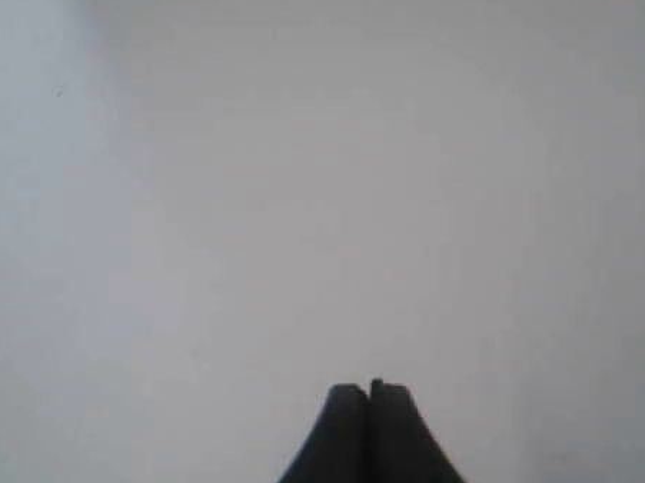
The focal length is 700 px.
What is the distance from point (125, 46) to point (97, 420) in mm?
311

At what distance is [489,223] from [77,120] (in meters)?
0.264

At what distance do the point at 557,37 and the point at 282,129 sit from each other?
181 millimetres

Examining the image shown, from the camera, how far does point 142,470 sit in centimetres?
25.7

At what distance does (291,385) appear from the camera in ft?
0.895

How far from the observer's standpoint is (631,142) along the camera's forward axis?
13.83 inches

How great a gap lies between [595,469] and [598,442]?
1.0 centimetres

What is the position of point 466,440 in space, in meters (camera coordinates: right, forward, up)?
(0.051, 0.244, -0.070)

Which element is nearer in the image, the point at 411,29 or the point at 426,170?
the point at 426,170

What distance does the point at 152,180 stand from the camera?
1.261 ft

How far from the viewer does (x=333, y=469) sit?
0.286ft

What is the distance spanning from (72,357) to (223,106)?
19.0 centimetres

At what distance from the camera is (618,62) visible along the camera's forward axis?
0.404 meters

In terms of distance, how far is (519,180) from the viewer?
342 mm

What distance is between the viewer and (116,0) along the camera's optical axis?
0.560m

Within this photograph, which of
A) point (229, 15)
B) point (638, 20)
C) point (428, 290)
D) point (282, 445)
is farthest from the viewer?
point (229, 15)

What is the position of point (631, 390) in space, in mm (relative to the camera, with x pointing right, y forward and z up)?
(111, 249, -54)

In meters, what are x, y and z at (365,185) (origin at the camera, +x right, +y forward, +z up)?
(0.022, 0.357, 0.029)

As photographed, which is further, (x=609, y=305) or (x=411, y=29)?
(x=411, y=29)

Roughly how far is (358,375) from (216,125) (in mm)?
202

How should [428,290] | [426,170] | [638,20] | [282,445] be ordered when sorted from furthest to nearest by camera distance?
[638,20], [426,170], [428,290], [282,445]

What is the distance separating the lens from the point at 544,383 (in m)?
0.256

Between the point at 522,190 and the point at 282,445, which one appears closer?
the point at 282,445
